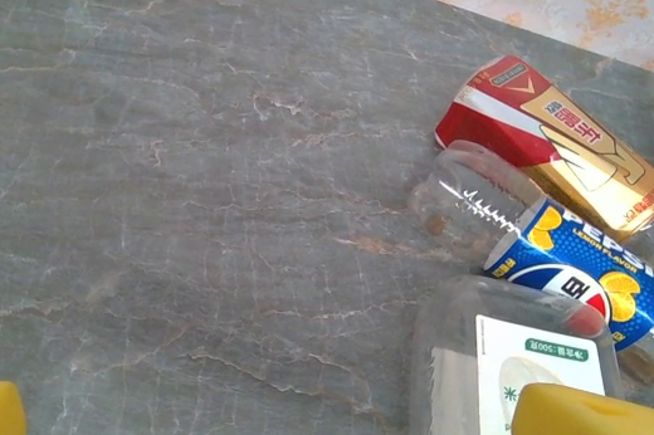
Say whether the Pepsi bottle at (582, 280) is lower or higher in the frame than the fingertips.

In the frame, the Pepsi bottle at (582, 280) appears higher than the fingertips.

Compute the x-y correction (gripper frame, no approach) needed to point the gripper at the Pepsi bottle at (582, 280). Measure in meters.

Shift 0.165 m to the right and 0.067 m down.

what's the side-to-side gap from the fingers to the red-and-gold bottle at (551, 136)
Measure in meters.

My estimate is 0.174 m to the right.

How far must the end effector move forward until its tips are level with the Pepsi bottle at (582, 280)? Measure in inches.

That'd be 6.0 in.

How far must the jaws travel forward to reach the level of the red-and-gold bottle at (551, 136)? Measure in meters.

Estimated 0.230 m.

